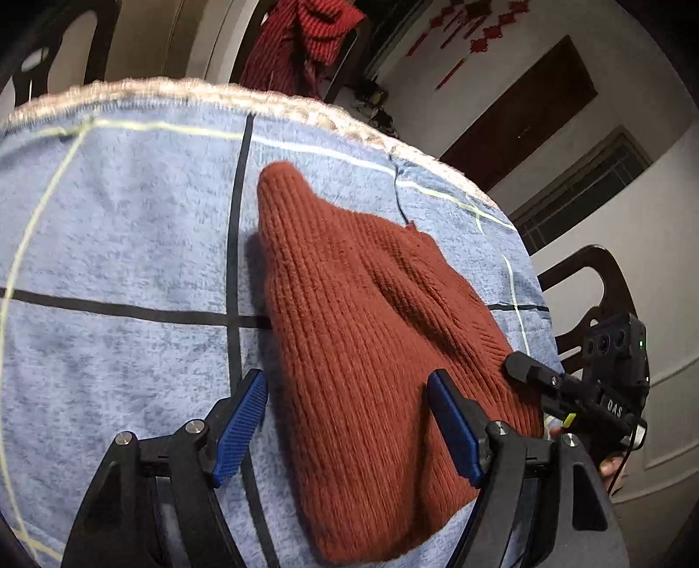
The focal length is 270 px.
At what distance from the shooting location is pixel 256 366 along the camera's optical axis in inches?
4.86

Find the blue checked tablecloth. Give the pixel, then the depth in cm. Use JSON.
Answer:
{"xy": [122, 227], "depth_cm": 11.6}

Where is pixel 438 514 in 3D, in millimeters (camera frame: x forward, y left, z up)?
(94, -45, -103)

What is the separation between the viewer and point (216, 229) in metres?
0.151

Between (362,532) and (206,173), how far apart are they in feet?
0.748

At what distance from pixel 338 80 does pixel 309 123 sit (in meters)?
0.755

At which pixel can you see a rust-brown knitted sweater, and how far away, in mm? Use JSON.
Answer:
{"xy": [362, 331], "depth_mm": 114}

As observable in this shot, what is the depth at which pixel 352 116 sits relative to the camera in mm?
2013

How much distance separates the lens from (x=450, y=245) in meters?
0.281

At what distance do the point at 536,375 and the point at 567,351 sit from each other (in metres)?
0.483

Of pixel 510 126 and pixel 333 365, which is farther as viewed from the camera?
pixel 510 126

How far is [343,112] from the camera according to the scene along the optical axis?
1.040 feet

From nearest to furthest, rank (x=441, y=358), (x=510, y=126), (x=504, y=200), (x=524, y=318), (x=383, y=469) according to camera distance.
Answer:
(x=383, y=469) < (x=441, y=358) < (x=524, y=318) < (x=510, y=126) < (x=504, y=200)

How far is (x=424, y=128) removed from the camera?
1960mm

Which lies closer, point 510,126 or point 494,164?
point 510,126

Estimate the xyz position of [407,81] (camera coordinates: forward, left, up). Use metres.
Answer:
(1.973, -0.625, 2.204)

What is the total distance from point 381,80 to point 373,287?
10.878ft

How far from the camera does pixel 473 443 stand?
0.229 feet

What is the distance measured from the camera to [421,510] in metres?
0.095

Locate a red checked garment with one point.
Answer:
[305, 39]
